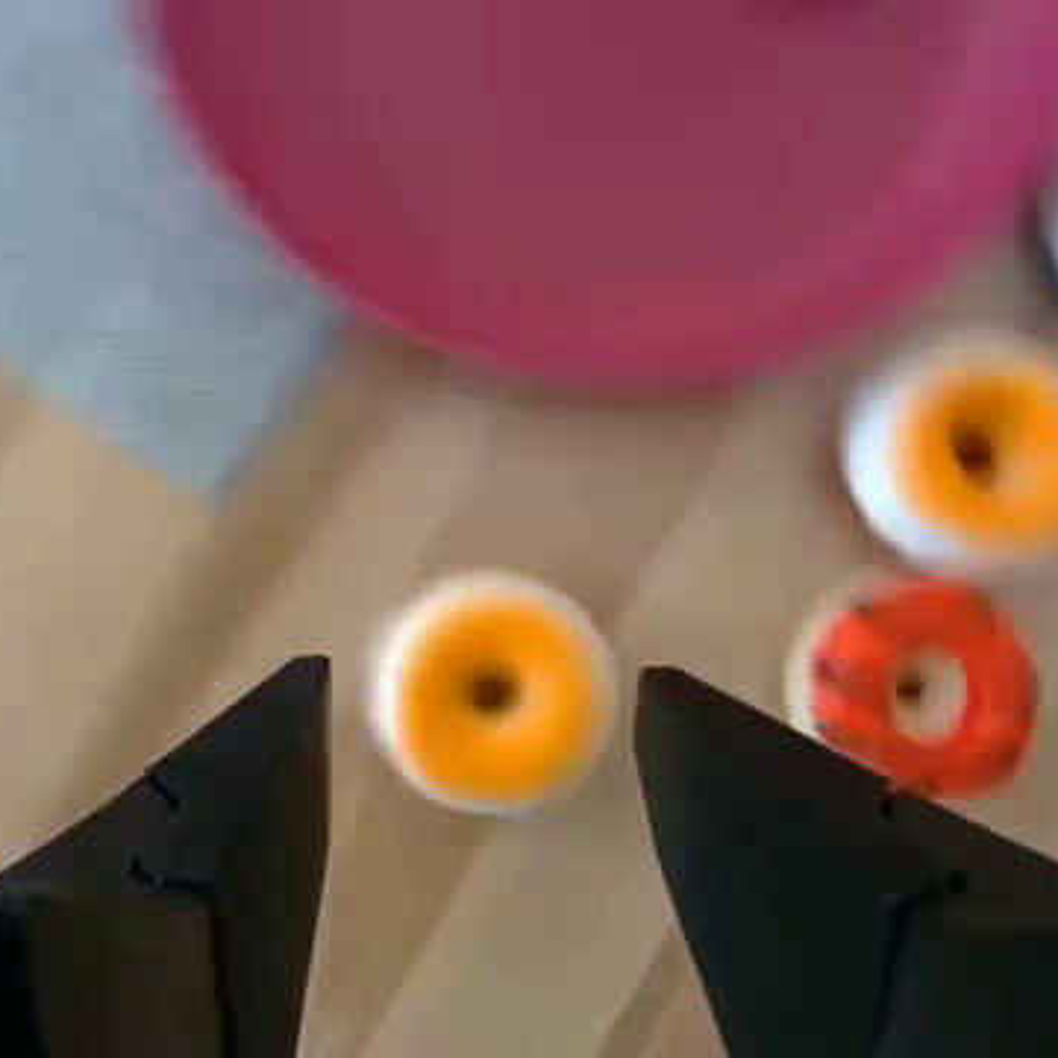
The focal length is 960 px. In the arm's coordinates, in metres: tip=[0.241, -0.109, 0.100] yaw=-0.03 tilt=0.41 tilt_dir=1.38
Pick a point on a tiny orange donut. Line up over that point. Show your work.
Tiny orange donut: at (489, 692)
Spot straight below the gripper: (424, 648)
Gap right in the picture ≈ 0.016 m
Gap up in the picture ≈ -0.012 m
Picture right, in the arm's axes = (cos(yaw), sin(yaw)) = (cos(-0.03), sin(-0.03)) = (1.000, -0.030)
Picture up, in the arm's axes = (-sin(yaw), cos(yaw)) = (0.030, 1.000)
Move = gap right × picture right + gap up × picture up = 0.016 × (1.000, -0.030) + (-0.012) × (0.030, 1.000) = (0.016, -0.012) m
New position = tip + move = (0.241, -0.109) + (0.016, -0.012) = (0.257, -0.121) m
Distance to move = √(0.016² + (-0.012)²) = 0.02000 m
Lined up before the move (within 0.02 m)? 0.02000 ≥ 0.02, so no
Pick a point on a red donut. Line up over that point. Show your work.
Red donut: at (921, 683)
Spot straight below the gripper: (424, 648)
Gap right in the picture ≈ 0.122 m
Gap up in the picture ≈ -0.010 m
Picture right, in the arm's axes = (cos(yaw), sin(yaw)) = (cos(-0.03), sin(-0.03)) = (1.000, -0.030)
Picture up, in the arm's axes = (-sin(yaw), cos(yaw)) = (0.030, 1.000)
Move = gap right × picture right + gap up × picture up = 0.122 × (1.000, -0.030) + (-0.010) × (0.030, 1.000) = (0.122, -0.014) m
New position = tip + move = (0.241, -0.109) + (0.122, -0.014) = (0.363, -0.123) m
Distance to move = √(0.122² + (-0.014)²) = 0.123 m
Lined up before the move (within 0.02 m)? 0.123 ≥ 0.02, so no
